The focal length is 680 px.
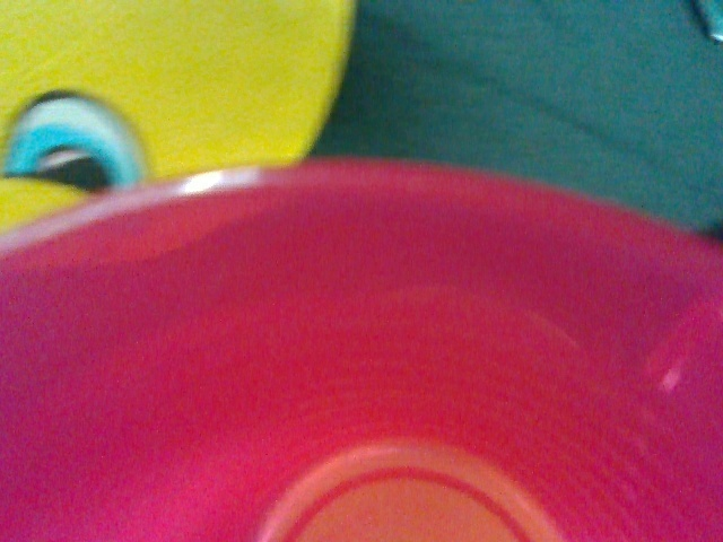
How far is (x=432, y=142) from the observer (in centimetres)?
23.8

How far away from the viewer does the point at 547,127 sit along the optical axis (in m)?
0.237

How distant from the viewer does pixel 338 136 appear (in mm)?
237

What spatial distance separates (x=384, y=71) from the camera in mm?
238

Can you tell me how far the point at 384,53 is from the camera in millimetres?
238

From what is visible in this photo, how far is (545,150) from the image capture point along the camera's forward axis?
23.6 centimetres

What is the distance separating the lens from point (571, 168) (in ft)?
0.774

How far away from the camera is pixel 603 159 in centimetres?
23.6

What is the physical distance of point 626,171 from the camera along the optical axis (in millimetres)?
235
